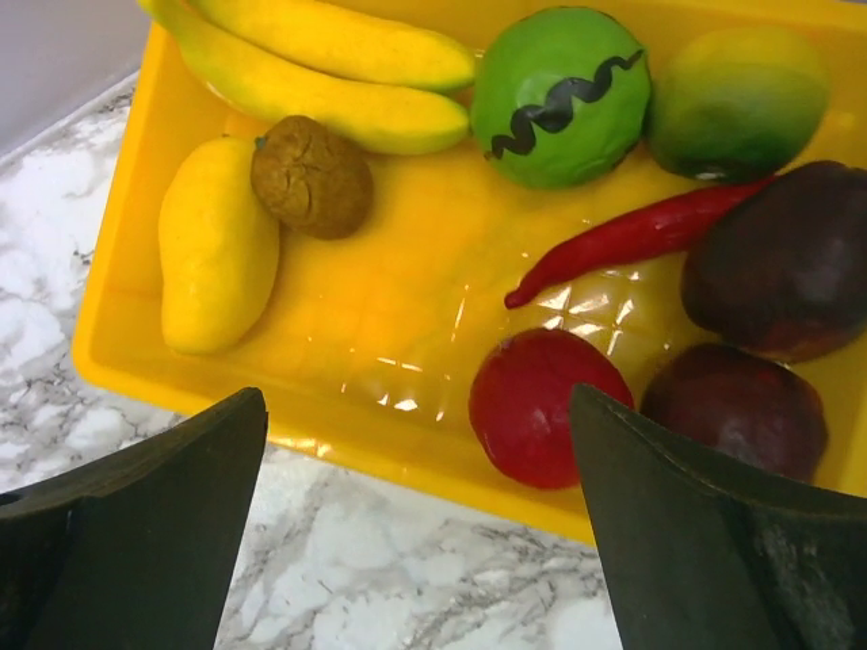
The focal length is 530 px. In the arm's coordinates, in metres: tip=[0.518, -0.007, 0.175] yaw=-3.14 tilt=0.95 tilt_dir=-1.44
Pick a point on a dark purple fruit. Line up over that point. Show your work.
Dark purple fruit: pixel (726, 398)
Spot straight below the gripper: (465, 384)
Error right in the picture ≈ 0.110 m
Error up in the picture ≈ -0.006 m
Picture right, in the arm's axes = (cos(yaw), sin(yaw)) = (cos(-3.14), sin(-3.14)) = (-1.000, -0.002)
Picture up, in the arm's axes = (-sin(yaw), cos(yaw)) = (0.002, -1.000)
Move = error right · picture right + error up · picture up = 0.110 · (-1.000, -0.002) + (-0.006) · (0.002, -1.000) = (-0.110, 0.006) m
Goal = tip + move = (0.518, -0.007) + (-0.110, 0.006) = (0.408, -0.001) m
Distance to move = √((-0.110)² + 0.006²) = 0.110 m
Lined up to begin with (within 0.02 m)? 0.110 ≥ 0.02, so no
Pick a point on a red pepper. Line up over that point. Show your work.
Red pepper: pixel (667, 226)
Spot straight below the gripper: (465, 384)
Error right in the picture ≈ 0.097 m
Error up in the picture ≈ 0.075 m
Picture right, in the arm's axes = (cos(yaw), sin(yaw)) = (cos(-3.14), sin(-3.14)) = (-1.000, -0.002)
Picture up, in the arm's axes = (-sin(yaw), cos(yaw)) = (0.002, -1.000)
Move = error right · picture right + error up · picture up = 0.097 · (-1.000, -0.002) + 0.075 · (0.002, -1.000) = (-0.097, -0.075) m
Goal = tip + move = (0.518, -0.007) + (-0.097, -0.075) = (0.421, -0.082) m
Distance to move = √((-0.097)² + (-0.075)²) = 0.123 m
Lined up to begin with (within 0.02 m)? 0.123 ≥ 0.02, so no
